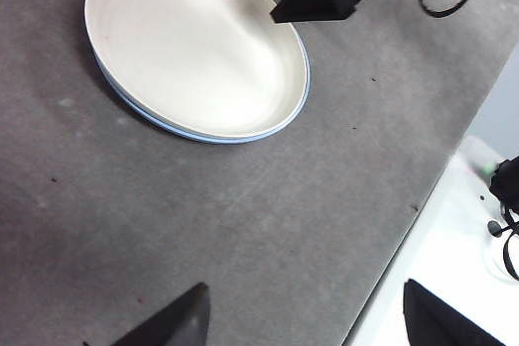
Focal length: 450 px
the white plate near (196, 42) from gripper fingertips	37.1 centimeters
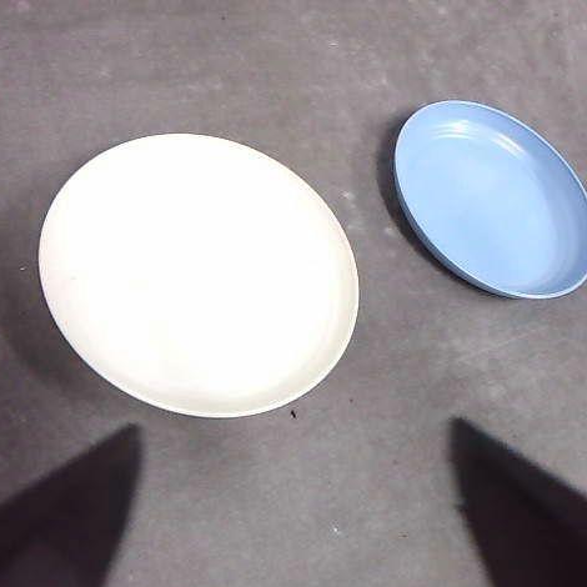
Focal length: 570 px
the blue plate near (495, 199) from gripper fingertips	44.0 centimeters
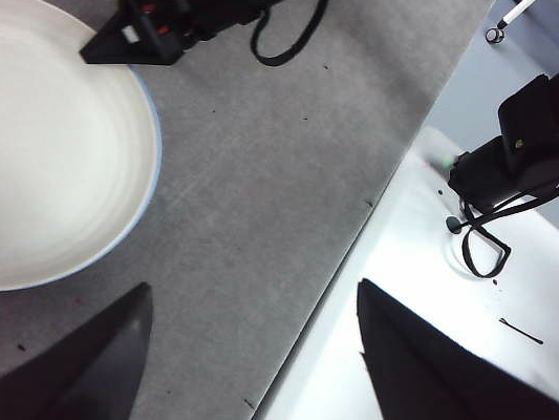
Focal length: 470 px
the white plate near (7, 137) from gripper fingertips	26.4 centimeters
